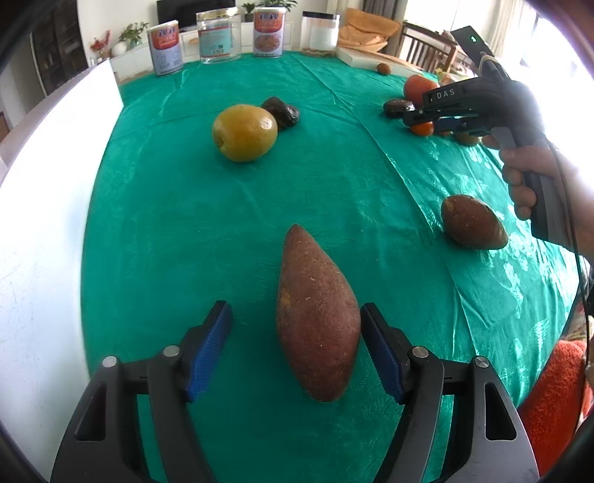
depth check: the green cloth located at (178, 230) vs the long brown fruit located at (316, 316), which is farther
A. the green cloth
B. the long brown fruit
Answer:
A
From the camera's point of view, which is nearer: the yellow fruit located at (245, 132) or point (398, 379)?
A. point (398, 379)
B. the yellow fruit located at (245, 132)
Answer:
A
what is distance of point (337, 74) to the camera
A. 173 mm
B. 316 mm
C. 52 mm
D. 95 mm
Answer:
B
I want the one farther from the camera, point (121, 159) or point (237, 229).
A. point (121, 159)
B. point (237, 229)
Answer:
A
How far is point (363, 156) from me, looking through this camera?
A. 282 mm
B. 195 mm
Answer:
B
